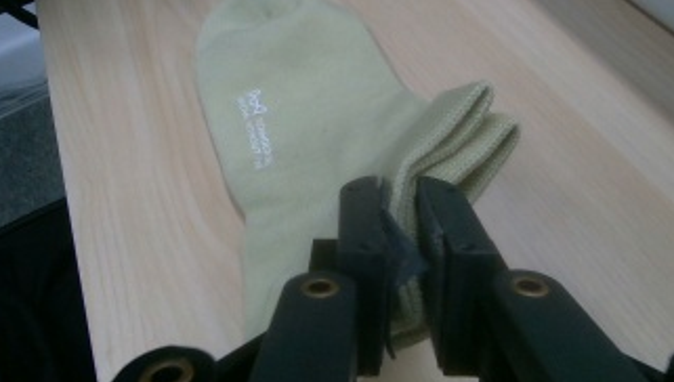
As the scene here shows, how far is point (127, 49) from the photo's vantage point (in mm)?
229

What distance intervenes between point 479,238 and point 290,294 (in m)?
0.032

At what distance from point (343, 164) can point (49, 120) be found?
101.2 centimetres

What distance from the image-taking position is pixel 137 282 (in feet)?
0.539

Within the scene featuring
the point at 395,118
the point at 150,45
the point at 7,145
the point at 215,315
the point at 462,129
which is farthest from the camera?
the point at 7,145

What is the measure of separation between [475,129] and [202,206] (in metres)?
0.108

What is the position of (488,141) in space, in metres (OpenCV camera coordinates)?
(0.038, -0.012, 0.112)

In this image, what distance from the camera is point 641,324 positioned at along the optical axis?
0.129 meters

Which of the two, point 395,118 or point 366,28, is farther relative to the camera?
point 366,28

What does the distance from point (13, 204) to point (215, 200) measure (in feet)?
2.971

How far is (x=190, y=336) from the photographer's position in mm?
151

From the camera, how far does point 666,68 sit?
16.9 centimetres

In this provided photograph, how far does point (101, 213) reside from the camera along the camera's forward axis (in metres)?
0.182

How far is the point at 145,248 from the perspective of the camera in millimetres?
170

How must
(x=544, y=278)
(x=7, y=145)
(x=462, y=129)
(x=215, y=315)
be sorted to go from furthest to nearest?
(x=7, y=145)
(x=215, y=315)
(x=462, y=129)
(x=544, y=278)

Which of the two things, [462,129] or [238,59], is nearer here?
[462,129]

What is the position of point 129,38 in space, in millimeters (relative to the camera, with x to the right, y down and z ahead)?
(-105, -77, 233)

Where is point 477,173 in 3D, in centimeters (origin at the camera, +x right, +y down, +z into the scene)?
(3.8, -0.5, 12.1)

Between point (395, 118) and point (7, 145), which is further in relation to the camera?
point (7, 145)

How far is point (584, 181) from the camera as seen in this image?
153 mm

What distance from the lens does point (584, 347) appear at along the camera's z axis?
0.180ft

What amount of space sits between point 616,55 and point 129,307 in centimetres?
20.6

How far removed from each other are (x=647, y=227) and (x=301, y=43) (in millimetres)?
152
